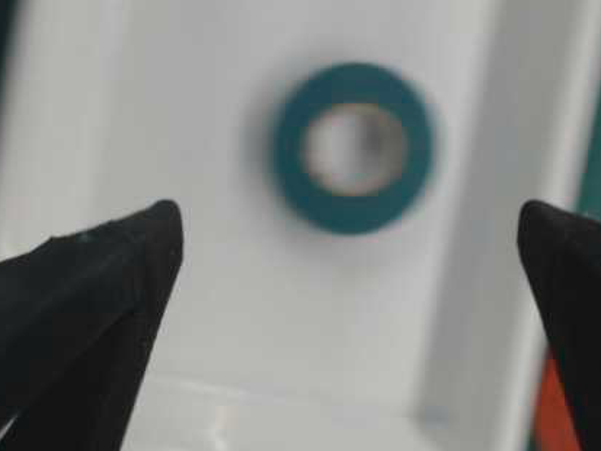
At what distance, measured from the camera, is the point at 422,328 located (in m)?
0.402

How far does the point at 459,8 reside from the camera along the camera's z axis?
393mm

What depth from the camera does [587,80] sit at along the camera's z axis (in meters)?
0.353

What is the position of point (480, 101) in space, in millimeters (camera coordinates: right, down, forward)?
(78, -54, 394)

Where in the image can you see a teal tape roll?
[355,146]

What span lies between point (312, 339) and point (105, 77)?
0.146 m

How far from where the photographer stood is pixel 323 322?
40.5cm

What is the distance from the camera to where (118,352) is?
142 millimetres

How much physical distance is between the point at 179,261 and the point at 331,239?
24.0 centimetres

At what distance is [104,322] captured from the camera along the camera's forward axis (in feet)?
0.425

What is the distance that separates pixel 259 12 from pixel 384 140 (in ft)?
0.260

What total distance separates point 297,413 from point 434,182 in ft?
0.384

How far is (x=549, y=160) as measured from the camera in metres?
0.358

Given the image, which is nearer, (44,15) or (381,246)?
(44,15)

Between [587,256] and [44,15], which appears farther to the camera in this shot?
[44,15]

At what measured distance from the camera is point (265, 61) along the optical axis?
15.83 inches

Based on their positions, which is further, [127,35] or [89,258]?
[127,35]

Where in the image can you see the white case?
(179, 66)

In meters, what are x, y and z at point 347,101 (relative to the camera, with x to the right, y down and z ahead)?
(0.020, -0.052, 0.382)
